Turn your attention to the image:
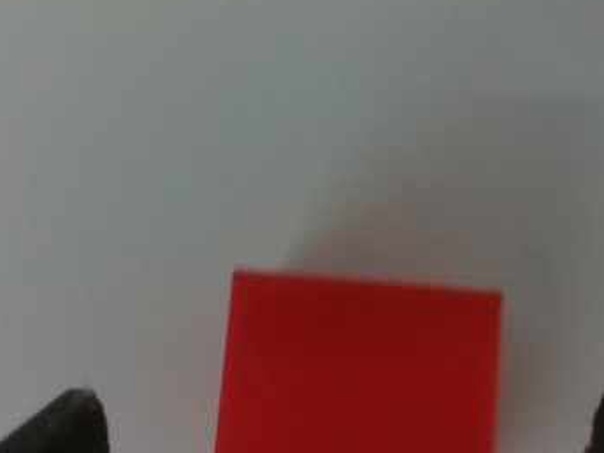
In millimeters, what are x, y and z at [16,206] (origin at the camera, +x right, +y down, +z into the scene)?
(-69, -5, 193)

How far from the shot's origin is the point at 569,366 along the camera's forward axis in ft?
0.61

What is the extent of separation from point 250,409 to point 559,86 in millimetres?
105

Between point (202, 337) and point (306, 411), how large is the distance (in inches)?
2.05

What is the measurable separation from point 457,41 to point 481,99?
1.5cm

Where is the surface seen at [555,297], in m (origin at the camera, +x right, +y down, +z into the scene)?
(0.060, 0.017, 0.187)

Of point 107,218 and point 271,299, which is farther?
point 107,218

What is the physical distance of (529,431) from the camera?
7.27 inches

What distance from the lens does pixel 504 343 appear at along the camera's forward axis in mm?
189

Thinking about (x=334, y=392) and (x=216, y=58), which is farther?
(x=216, y=58)

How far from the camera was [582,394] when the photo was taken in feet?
0.61

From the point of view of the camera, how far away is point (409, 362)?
143mm

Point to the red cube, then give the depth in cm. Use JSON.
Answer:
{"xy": [357, 409], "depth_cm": 14.2}

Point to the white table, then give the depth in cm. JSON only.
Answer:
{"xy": [7, 151], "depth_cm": 19.5}

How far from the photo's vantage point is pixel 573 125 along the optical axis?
7.51 inches

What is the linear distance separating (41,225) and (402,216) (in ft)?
0.28

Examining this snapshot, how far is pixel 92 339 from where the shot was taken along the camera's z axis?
190 millimetres

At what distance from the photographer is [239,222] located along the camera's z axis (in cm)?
19.0
